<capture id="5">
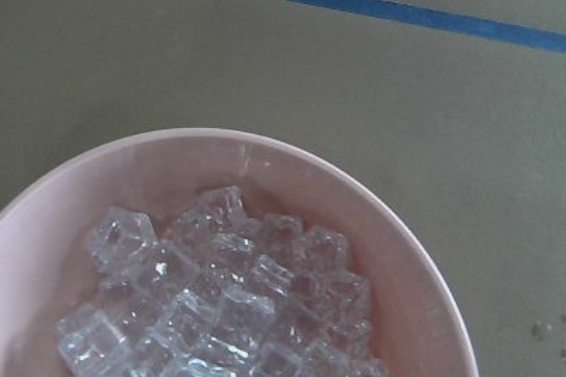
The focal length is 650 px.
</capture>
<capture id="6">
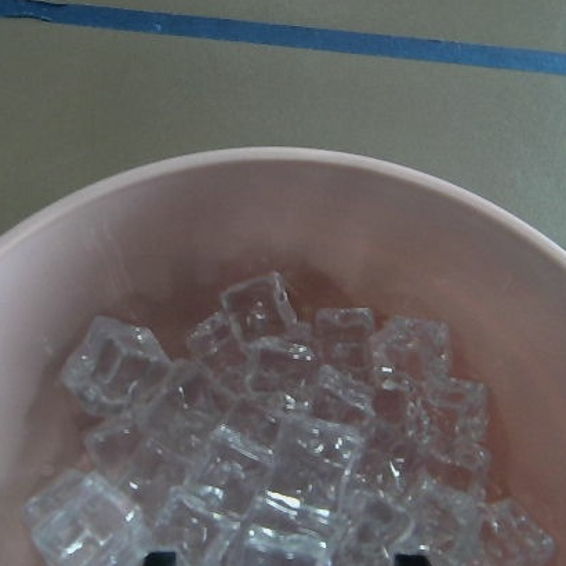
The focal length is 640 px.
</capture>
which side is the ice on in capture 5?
Left.

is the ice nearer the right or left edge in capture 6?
Left.

